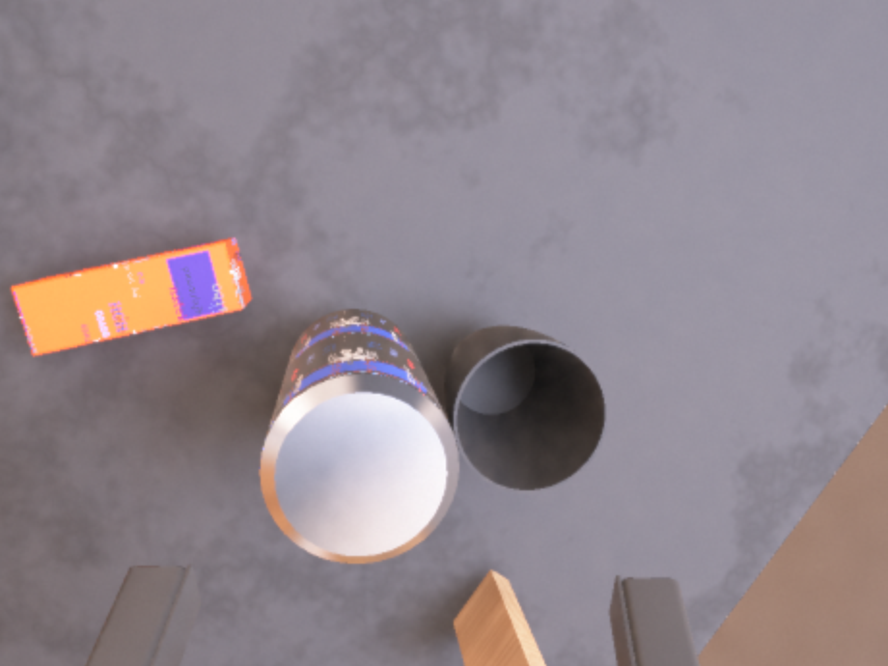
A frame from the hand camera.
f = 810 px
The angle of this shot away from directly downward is 12 deg.
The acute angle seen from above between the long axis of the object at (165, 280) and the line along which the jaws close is 13 deg.
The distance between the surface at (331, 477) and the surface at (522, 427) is 13.6 centimetres.
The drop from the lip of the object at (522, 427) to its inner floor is 7.2 centimetres.
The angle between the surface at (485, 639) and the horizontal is 90 deg.
